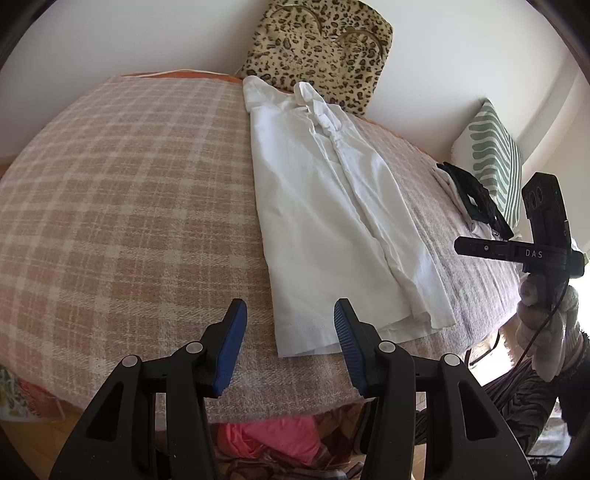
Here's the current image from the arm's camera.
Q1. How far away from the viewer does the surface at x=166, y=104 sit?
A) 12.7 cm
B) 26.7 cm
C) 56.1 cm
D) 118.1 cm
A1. B)

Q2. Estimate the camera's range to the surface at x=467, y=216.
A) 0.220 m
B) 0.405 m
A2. B)

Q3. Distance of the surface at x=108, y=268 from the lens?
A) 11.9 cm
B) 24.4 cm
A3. A)

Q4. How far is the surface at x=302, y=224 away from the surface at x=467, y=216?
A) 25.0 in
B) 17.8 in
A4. B)

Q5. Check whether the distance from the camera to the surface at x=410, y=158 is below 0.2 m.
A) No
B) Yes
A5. A)

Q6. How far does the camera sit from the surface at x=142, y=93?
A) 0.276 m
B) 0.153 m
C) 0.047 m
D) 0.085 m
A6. A)

